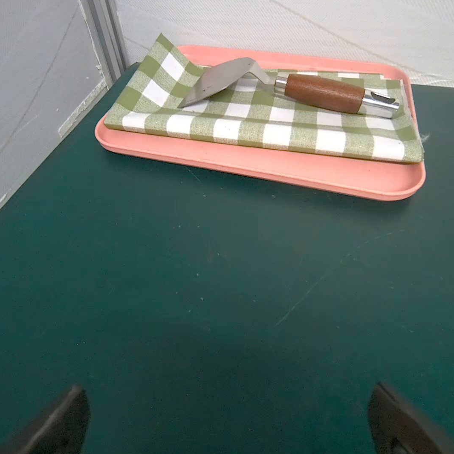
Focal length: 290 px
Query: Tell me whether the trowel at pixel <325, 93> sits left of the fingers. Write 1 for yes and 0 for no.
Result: 0
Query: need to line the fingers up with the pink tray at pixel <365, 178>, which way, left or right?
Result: right
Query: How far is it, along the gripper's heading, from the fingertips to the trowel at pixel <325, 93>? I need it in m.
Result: 0.271
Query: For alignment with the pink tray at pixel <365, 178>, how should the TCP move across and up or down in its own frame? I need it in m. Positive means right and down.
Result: 0.116, -0.025
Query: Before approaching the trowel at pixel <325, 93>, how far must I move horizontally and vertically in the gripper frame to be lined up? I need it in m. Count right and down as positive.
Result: 0.103, -0.084
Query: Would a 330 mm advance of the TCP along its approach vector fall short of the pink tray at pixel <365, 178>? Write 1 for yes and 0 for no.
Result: 0
